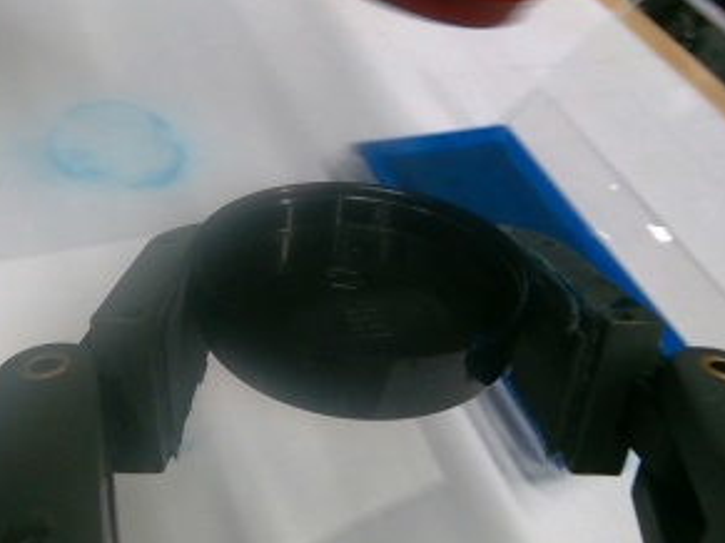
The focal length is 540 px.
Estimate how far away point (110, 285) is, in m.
0.169
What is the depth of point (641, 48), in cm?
21.7
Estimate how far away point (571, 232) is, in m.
0.220
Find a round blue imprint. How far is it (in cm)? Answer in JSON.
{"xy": [113, 145], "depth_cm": 20.2}
